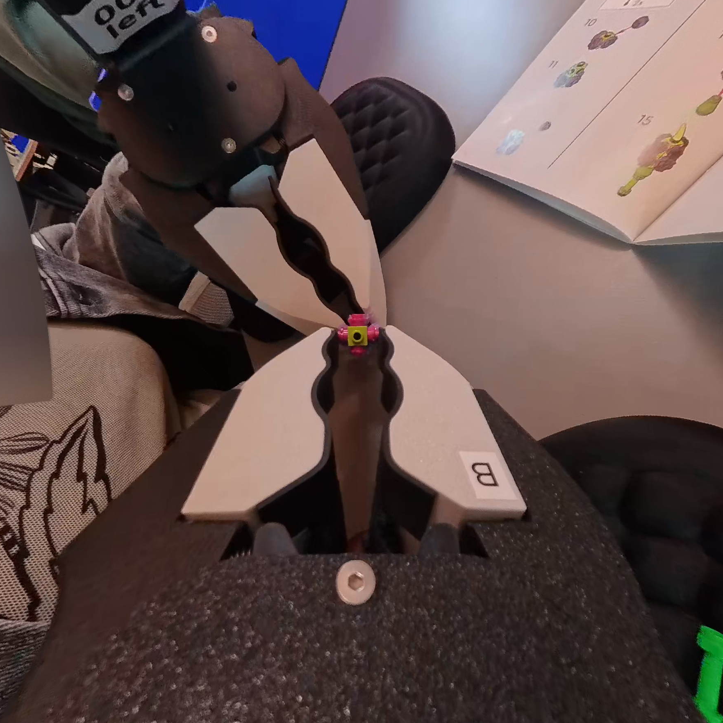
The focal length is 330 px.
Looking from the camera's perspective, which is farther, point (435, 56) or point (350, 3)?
point (350, 3)

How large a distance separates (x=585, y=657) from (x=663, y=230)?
129 mm

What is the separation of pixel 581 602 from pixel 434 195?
18.3 centimetres

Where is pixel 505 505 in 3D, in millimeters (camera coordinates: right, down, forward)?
(28, 28, 66)

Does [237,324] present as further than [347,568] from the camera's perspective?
Yes

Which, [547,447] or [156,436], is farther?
[156,436]

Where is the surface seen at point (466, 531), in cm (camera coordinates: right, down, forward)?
(2.0, 3.2, 6.4)

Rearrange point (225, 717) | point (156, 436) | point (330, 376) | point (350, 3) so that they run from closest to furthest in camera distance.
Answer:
point (225, 717), point (330, 376), point (156, 436), point (350, 3)

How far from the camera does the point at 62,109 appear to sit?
665mm

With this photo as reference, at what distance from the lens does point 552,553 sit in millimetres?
58

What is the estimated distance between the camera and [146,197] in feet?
0.44

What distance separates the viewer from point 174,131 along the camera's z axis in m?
0.13

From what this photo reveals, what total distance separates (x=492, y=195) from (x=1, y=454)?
0.24 m

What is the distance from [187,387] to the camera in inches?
9.90

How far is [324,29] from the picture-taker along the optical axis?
271 millimetres

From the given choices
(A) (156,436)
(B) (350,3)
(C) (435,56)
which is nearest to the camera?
(A) (156,436)

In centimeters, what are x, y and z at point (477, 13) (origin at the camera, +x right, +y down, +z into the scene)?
(7.0, -21.2, 19.6)

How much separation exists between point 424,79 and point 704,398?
0.23 meters

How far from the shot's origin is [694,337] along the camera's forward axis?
0.11m

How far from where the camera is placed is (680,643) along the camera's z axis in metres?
0.08

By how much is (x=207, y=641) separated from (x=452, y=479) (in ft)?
0.16

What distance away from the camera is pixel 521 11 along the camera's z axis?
0.584ft
